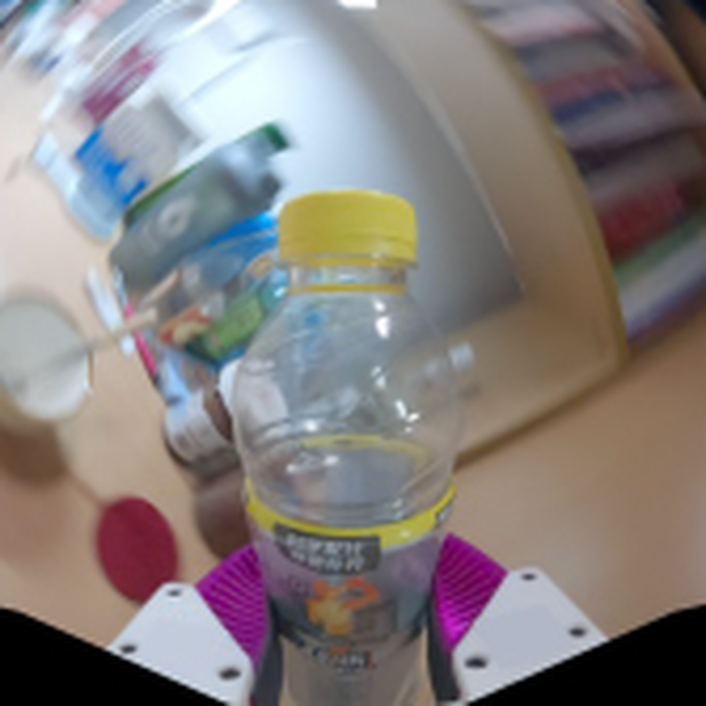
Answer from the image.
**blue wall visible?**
No

**Check whether the camera can see a bottle.**
Yes

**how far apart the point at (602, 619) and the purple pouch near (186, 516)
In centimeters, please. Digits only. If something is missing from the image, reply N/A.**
N/A

